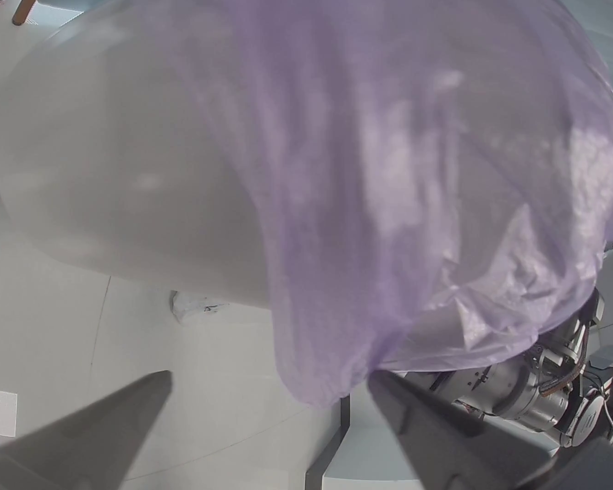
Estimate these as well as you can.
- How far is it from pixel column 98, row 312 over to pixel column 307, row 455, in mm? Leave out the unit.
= 1285
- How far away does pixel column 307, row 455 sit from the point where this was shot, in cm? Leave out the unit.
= 99.0
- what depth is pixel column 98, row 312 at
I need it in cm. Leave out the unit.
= 27.7
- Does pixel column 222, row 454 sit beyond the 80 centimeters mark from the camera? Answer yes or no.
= No
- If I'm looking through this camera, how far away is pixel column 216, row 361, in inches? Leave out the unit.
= 21.2
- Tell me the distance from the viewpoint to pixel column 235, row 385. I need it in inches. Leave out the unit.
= 23.3
